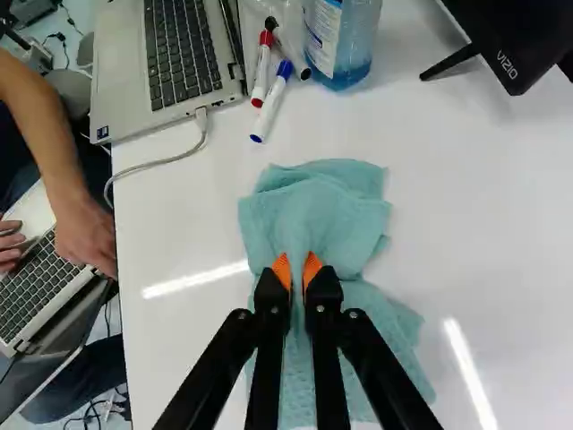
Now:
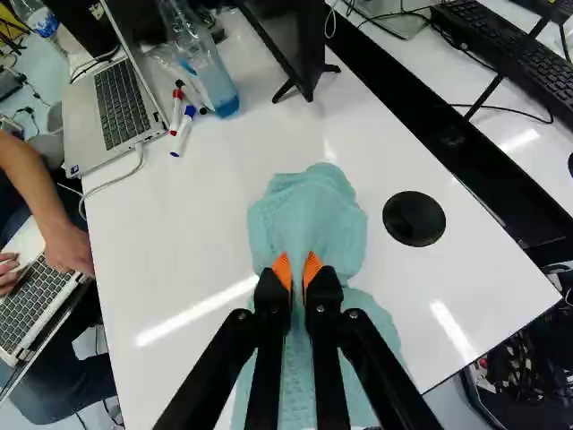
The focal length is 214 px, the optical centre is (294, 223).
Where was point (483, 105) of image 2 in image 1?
out of view
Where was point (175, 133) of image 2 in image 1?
[259, 104]
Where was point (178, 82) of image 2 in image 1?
[269, 21]
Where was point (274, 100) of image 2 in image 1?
[423, 76]
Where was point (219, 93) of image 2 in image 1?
[351, 50]
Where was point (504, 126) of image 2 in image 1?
out of view
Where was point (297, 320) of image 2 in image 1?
moved
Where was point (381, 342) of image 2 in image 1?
on the gripper
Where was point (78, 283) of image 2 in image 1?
[94, 275]
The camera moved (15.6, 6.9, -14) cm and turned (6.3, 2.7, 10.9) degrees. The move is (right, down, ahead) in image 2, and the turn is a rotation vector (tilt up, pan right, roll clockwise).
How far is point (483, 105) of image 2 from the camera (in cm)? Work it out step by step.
Match in image 1: out of view, so can't triangulate
Estimated depth ≈ 36.6 cm
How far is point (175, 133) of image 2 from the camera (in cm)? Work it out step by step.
Match in image 1: (259, 104)
Lens distortion: small
Corrected for the turn = (259, 104) rotated by (-6.3, -2.7, -10.9) degrees = (232, 141)
Parallax in x = 232 − 175 = 57 px
Pixels from centre = 232 − 294 = -62 px
Depth = (focal length × move right − pixels from centre × move ahead) / parallax = (214 × 15.6 − (-62) × (-14)) / 57 = (3338.4 − 868) / 57 = 2470.4 / 57 = 43.3 cm
